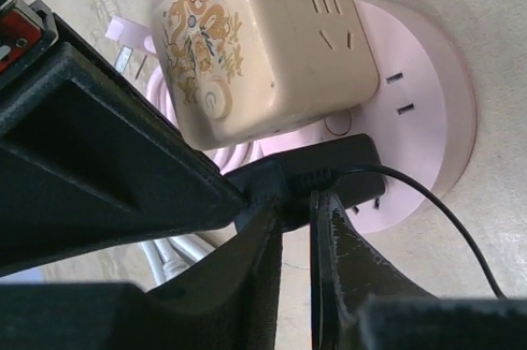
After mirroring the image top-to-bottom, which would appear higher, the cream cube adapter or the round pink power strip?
The round pink power strip
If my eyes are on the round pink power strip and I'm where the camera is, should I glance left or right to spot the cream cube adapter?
Left
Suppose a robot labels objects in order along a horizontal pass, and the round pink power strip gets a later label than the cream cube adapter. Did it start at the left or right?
Left
